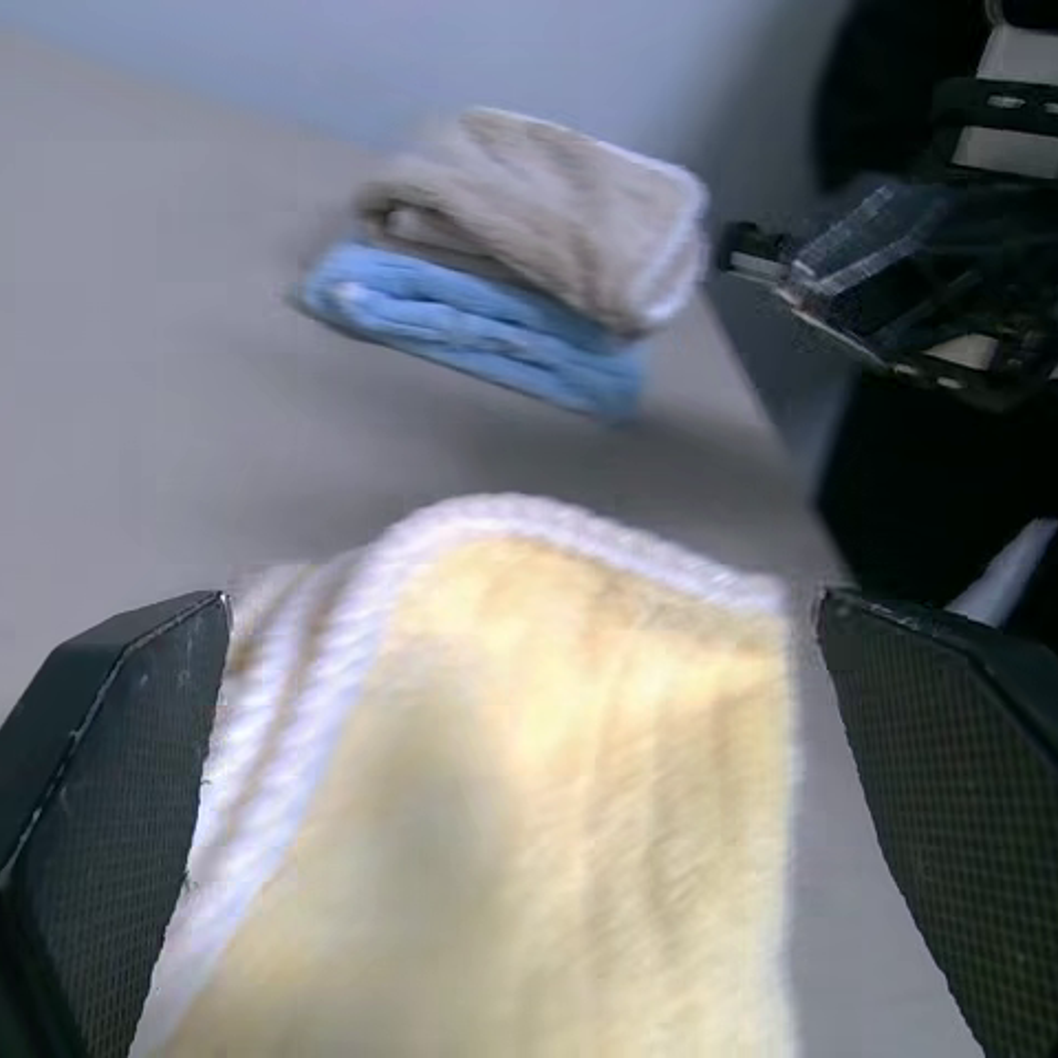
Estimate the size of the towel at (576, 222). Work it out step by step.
Actual size ≈ 15.0 cm
Endpoints: (397, 157), (705, 270)
Size in pixels = √((705 − 397)² + (270 − 157)²) = 328 px
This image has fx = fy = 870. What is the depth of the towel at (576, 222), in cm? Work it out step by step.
Depth = focal length × actual size / size in pixels = 870 × 15.0 / 328 = 39.8 cm
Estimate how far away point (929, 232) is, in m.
0.141
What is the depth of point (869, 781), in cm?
9.3
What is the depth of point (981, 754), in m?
0.072
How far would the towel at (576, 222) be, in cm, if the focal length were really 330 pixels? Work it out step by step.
Depth = focal length × actual size / size in pixels = 330 × 15.0 / 328 = 15.1 cm
